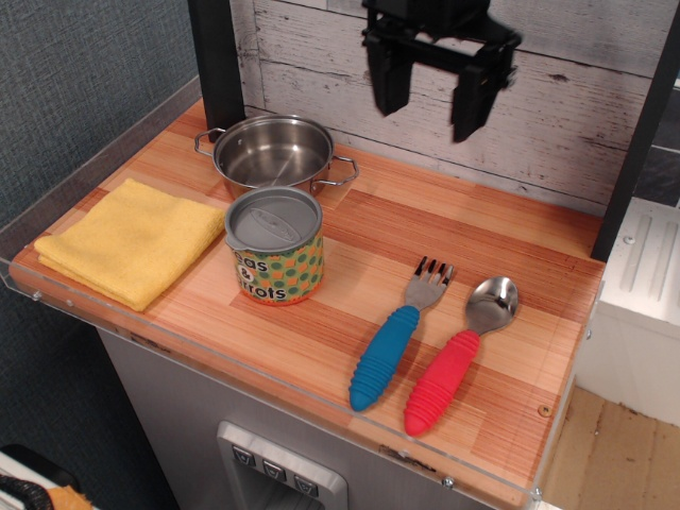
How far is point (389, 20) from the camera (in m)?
0.392
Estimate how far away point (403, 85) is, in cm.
41.7
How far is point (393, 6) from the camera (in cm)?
38.0
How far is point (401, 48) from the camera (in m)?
0.387
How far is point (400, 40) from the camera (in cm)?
38.7
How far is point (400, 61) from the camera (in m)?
0.402
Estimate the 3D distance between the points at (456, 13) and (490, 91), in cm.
4.8
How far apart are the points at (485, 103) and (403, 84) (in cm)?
5.7
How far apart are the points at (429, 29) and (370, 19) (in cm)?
5.1
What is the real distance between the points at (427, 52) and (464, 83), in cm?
3.3
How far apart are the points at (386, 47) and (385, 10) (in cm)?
2.1
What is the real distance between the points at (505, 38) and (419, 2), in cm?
5.1
